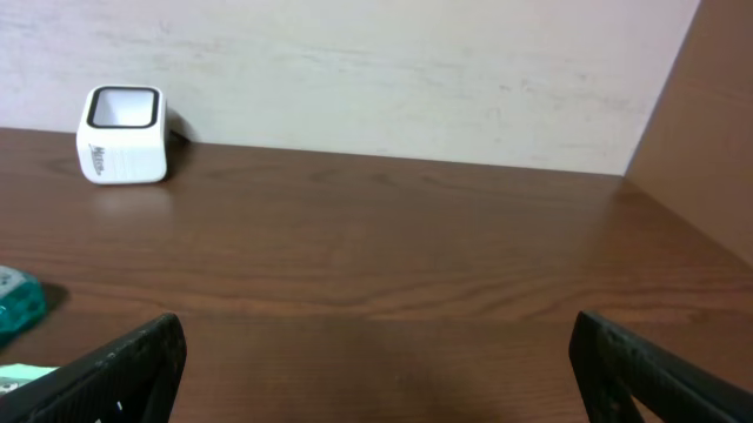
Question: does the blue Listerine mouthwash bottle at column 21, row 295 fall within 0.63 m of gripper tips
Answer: yes

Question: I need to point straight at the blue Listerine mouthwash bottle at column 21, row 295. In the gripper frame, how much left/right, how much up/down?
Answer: 0.244 m to the left, 0.092 m down

